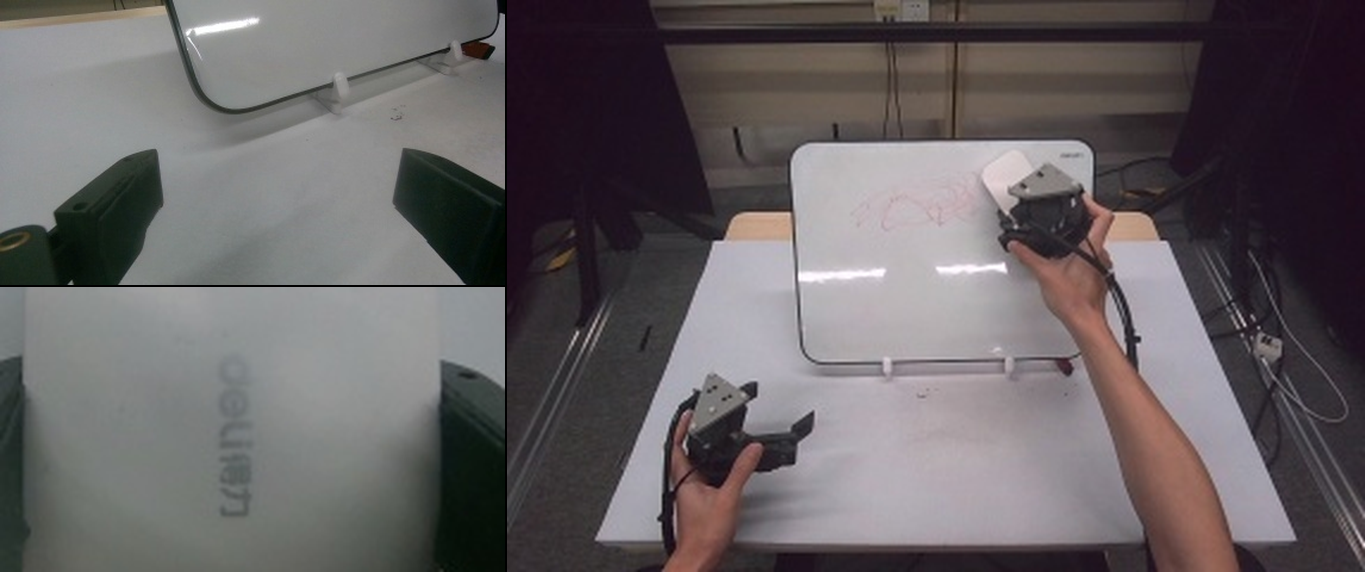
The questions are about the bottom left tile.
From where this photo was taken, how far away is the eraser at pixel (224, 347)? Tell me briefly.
About 8.4 centimeters.
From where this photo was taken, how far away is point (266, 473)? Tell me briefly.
About 8.5 centimeters.
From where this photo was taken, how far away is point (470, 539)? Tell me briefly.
About 8.6 centimeters.
